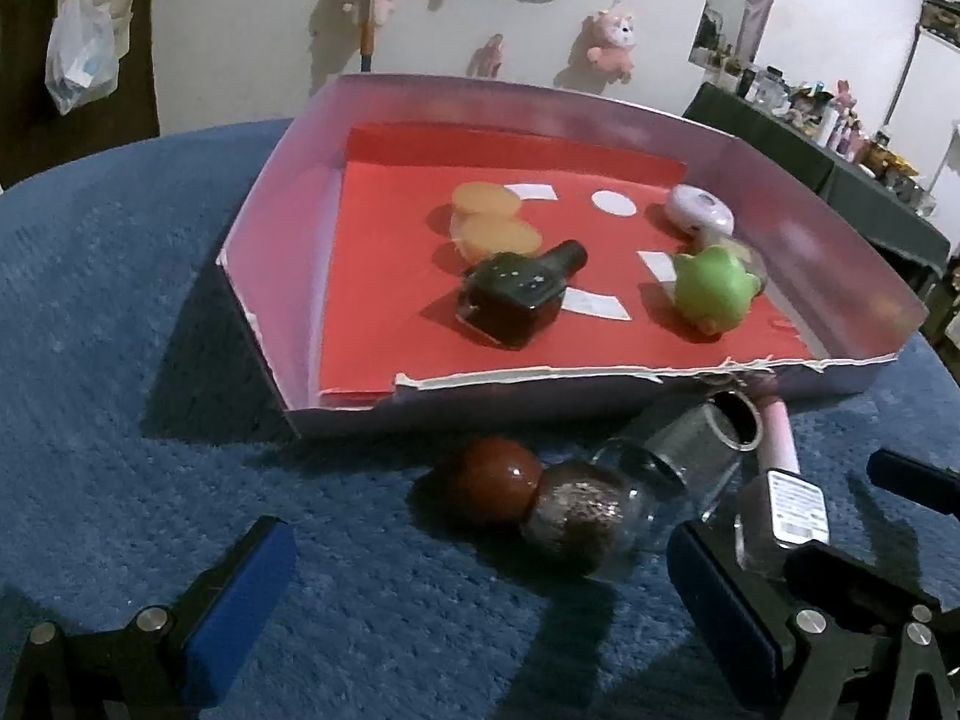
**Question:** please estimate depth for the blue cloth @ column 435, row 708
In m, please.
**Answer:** 0.095

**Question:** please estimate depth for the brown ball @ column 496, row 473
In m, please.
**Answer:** 0.119

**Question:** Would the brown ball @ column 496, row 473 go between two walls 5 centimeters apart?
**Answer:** yes

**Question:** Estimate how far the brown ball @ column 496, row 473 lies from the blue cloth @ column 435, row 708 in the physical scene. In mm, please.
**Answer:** 65

